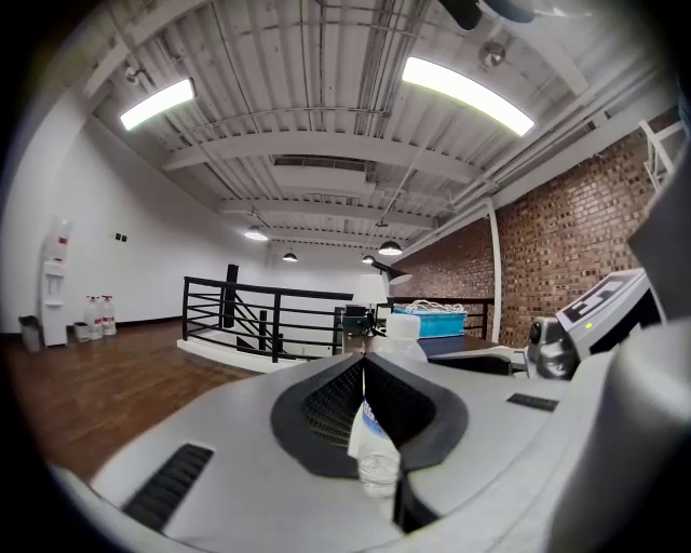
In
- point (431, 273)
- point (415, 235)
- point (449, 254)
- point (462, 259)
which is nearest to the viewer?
point (462, 259)

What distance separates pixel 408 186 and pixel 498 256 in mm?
1789

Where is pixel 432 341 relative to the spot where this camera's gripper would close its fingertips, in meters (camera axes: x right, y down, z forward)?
(0.404, 0.306, 0.668)

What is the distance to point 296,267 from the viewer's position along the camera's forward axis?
16.164 feet

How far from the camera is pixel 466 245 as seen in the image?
257.1 centimetres

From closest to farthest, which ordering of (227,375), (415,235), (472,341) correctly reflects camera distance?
(472,341), (227,375), (415,235)

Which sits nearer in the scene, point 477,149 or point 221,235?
point 477,149

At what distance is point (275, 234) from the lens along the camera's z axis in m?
4.49

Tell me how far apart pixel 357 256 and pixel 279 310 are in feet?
12.34

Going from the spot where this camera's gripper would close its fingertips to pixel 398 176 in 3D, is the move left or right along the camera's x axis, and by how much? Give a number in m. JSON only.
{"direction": "right", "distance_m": 0.711}

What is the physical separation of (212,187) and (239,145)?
1763 mm

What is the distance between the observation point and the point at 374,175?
7.783ft

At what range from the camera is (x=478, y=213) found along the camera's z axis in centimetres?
224.0

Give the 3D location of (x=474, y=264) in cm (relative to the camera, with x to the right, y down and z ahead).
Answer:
(201.0, -16.6, 237.2)

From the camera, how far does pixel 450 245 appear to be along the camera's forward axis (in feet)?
9.93

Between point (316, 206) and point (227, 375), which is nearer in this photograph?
point (227, 375)

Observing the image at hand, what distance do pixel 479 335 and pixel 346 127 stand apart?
334.6 centimetres

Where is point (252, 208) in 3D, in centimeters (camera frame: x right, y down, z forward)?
(-222.5, -142.0, 307.9)

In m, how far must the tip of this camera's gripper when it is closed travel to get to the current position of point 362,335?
0.85

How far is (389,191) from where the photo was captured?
261.7 centimetres

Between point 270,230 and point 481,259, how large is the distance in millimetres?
5186

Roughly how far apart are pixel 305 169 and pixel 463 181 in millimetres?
2222

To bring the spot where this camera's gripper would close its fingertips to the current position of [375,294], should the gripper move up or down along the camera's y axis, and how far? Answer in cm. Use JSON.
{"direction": "down", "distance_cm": 5.9}

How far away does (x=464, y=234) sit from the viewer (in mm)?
2629

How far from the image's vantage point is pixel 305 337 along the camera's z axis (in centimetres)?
477.0

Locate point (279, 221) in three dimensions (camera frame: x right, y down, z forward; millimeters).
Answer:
(-2099, -1458, 4206)

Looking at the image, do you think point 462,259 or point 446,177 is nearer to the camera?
point 446,177
